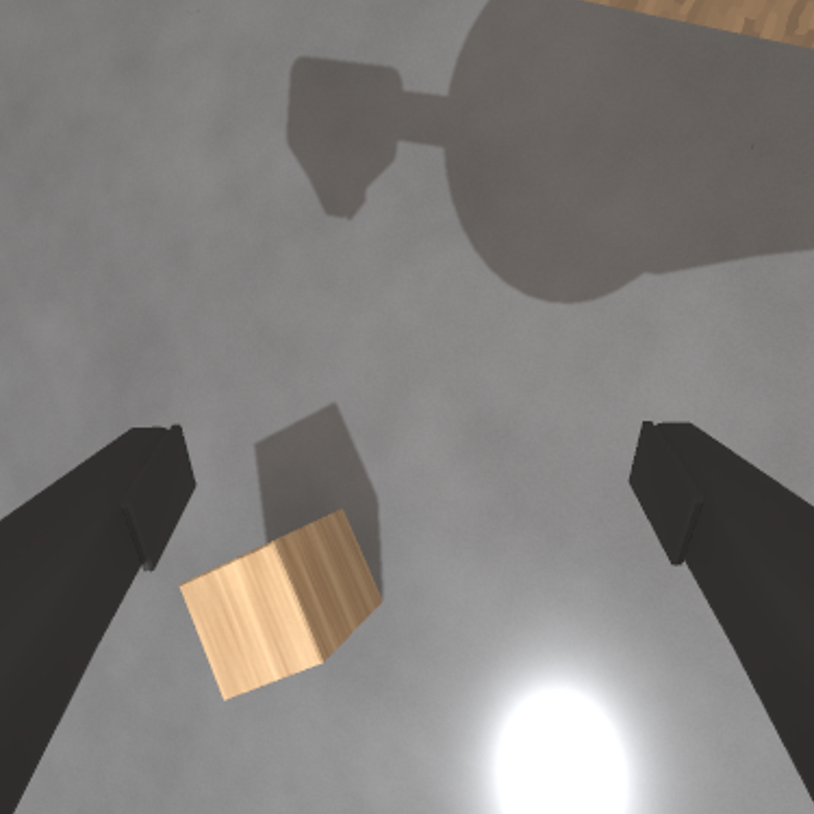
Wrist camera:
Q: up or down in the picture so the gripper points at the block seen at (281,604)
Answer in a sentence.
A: Nudge it down.
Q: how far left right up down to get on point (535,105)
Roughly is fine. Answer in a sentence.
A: Translate 4 cm to the right and 5 cm up.
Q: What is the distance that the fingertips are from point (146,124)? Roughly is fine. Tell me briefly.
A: Close to 18 cm.
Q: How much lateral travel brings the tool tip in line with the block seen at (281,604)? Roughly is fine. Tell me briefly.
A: 3 cm to the left, more or less.
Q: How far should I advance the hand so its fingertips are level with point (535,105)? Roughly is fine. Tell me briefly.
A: About 11 cm, forward only.
